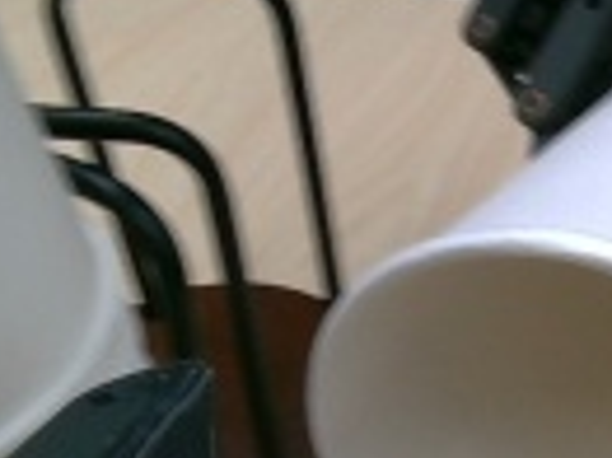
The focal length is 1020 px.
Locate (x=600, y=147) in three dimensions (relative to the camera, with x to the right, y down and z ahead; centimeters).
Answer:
(3.8, -1.1, 12.8)

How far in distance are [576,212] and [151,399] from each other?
0.048 metres

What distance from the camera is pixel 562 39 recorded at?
0.206 metres

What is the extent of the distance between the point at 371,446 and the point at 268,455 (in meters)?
0.138

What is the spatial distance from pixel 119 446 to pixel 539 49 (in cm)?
15.8

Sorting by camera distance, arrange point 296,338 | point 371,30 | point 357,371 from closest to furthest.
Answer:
point 357,371 < point 296,338 < point 371,30

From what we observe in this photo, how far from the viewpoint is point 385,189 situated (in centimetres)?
42.9

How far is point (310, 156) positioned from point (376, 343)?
0.558ft

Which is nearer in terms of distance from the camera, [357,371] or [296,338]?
[357,371]

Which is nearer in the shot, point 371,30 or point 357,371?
point 357,371

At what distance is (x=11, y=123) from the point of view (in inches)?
6.07

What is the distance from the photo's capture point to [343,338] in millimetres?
131

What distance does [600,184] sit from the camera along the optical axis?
0.115 meters

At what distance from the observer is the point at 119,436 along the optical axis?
0.083 metres

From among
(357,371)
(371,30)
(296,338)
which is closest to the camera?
(357,371)

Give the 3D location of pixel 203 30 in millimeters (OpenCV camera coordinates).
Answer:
(-50, -103, 570)

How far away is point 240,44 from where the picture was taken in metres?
0.553

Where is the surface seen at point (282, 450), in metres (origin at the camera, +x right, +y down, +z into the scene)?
(-0.006, 0.060, 0.277)

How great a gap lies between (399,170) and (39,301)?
0.971 ft

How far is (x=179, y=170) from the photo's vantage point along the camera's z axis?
458 millimetres

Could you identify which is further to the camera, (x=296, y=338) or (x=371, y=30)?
(x=371, y=30)

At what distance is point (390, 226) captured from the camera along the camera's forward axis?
1.337 ft

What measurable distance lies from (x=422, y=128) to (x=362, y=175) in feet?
0.152
